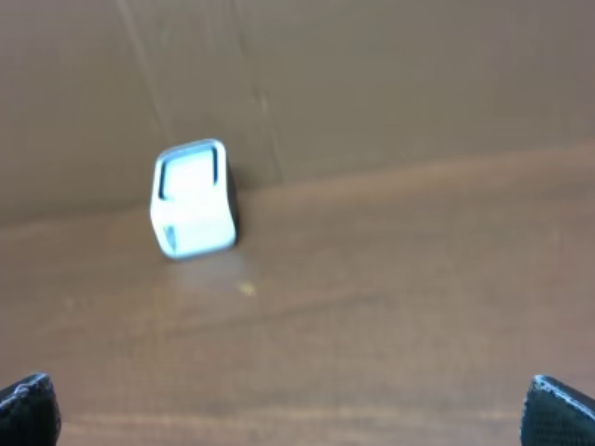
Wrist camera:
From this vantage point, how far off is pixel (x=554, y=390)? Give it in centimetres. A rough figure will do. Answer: Around 9 centimetres.
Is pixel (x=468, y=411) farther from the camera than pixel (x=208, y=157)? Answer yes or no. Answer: No.
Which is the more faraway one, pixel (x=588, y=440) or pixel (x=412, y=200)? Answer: Pixel (x=412, y=200).
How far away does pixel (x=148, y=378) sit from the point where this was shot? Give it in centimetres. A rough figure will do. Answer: Around 39 centimetres.
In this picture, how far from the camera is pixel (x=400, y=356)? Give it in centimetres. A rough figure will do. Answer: Around 35 centimetres.
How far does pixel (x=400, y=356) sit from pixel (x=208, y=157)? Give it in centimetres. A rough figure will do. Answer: Around 34 centimetres.
